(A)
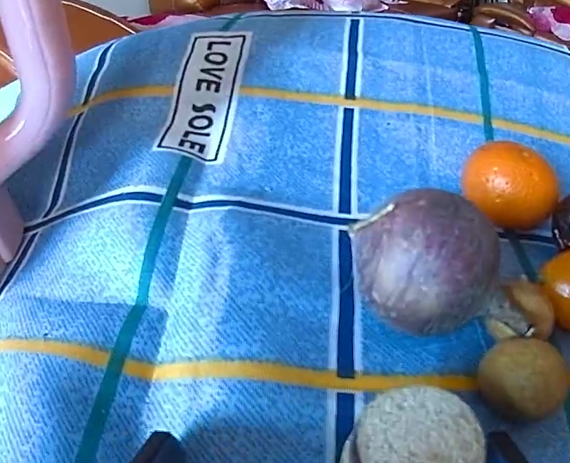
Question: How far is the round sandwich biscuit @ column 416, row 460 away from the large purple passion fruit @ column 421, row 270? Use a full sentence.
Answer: The segment joining the round sandwich biscuit @ column 416, row 460 and the large purple passion fruit @ column 421, row 270 has a length of 2.0 inches.

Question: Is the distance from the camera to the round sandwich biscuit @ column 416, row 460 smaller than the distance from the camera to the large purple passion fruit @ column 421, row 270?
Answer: yes

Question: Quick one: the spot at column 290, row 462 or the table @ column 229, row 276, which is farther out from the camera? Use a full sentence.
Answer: Of the table @ column 229, row 276 and the spot at column 290, row 462, the more remote from the camera is the table @ column 229, row 276.

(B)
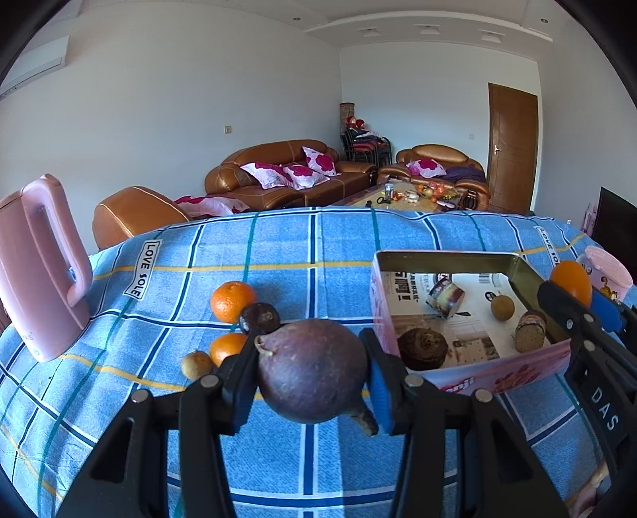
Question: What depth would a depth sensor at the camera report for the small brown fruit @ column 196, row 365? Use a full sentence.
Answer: The estimated depth of the small brown fruit @ column 196, row 365 from the camera is 6.6 inches.

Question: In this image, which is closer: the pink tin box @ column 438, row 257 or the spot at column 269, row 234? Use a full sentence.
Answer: Weighing the pink tin box @ column 438, row 257 against the spot at column 269, row 234 for camera distance, the nearer is the pink tin box @ column 438, row 257.

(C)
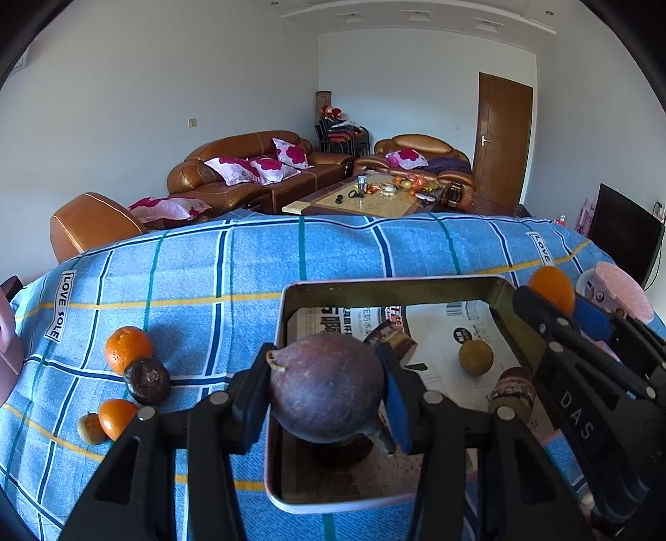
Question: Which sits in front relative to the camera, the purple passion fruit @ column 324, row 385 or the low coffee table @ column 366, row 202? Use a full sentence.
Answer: Weighing the purple passion fruit @ column 324, row 385 against the low coffee table @ column 366, row 202 for camera distance, the nearer is the purple passion fruit.

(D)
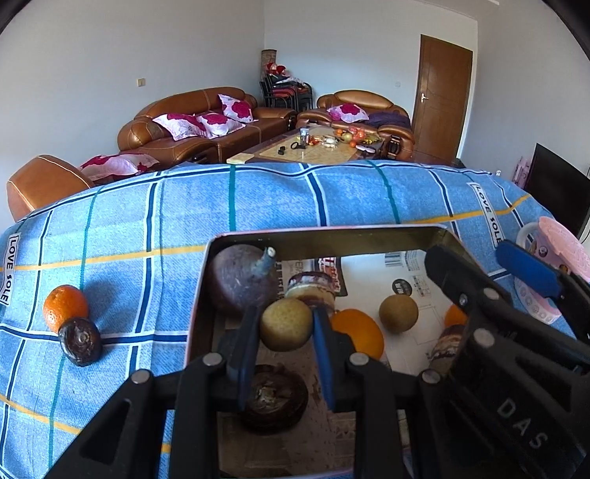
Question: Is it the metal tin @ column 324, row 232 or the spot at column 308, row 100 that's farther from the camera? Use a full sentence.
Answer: Comparing the spot at column 308, row 100 and the metal tin @ column 324, row 232, the more distant object is the spot at column 308, row 100.

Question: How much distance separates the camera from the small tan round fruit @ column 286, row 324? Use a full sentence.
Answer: The camera sees the small tan round fruit @ column 286, row 324 at a depth of 4.0 inches.

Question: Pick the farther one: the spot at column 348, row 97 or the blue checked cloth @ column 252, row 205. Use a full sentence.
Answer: Between the spot at column 348, row 97 and the blue checked cloth @ column 252, row 205, the object deeper in the scene is the spot at column 348, row 97.

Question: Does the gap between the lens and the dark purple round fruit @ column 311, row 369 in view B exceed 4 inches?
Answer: no

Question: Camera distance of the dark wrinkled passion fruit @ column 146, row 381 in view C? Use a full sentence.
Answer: The range from the camera to the dark wrinkled passion fruit @ column 146, row 381 in view C is 5.6 inches.

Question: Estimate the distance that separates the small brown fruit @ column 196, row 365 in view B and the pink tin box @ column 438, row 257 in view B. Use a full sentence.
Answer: The distance of the small brown fruit @ column 196, row 365 in view B from the pink tin box @ column 438, row 257 in view B is about 10.2 inches.

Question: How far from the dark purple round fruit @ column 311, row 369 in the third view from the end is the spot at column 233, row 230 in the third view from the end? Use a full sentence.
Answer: The segment joining the spot at column 233, row 230 in the third view from the end and the dark purple round fruit @ column 311, row 369 in the third view from the end has a length of 10.4 inches.

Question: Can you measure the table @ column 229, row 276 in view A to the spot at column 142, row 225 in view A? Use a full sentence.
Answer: Between the table @ column 229, row 276 in view A and the spot at column 142, row 225 in view A, the distance is 1.9 inches.

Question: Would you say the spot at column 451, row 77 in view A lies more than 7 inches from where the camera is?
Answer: yes

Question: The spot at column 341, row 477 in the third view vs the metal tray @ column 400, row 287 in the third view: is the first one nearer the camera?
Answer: yes

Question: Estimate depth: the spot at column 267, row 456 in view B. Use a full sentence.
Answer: The spot at column 267, row 456 in view B has a depth from the camera of 4.8 inches.

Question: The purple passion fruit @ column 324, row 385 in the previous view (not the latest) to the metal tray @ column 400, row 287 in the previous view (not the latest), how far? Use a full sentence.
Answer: The metal tray @ column 400, row 287 in the previous view (not the latest) lies at a distance from the purple passion fruit @ column 324, row 385 in the previous view (not the latest) of about 5.4 inches.

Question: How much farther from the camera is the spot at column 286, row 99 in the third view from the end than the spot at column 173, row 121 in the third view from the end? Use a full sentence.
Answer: The distance from the camera to the spot at column 286, row 99 in the third view from the end minus the distance to the spot at column 173, row 121 in the third view from the end comes out to 39.5 inches.

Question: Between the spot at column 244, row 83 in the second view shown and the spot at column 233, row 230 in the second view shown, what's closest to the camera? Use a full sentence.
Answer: Between the spot at column 244, row 83 in the second view shown and the spot at column 233, row 230 in the second view shown, the one closer to the camera is the spot at column 233, row 230 in the second view shown.

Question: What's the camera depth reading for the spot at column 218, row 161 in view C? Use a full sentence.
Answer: The camera is separated from the spot at column 218, row 161 in view C by 75.2 inches.

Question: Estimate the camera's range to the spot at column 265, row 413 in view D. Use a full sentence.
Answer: Along the camera's viewing axis, the spot at column 265, row 413 in view D is 3.7 inches out.

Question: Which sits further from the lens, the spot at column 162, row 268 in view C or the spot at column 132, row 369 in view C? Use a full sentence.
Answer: Comparing the spot at column 132, row 369 in view C with the spot at column 162, row 268 in view C, the object at greater depth is the spot at column 162, row 268 in view C.

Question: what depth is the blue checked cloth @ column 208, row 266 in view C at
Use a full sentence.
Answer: The camera sees the blue checked cloth @ column 208, row 266 in view C at a depth of 8.8 inches.

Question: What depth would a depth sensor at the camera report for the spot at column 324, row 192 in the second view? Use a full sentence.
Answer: The camera is separated from the spot at column 324, row 192 in the second view by 89.8 inches.

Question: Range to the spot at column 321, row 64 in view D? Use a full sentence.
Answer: In camera coordinates, the spot at column 321, row 64 in view D has a depth of 127.6 inches.

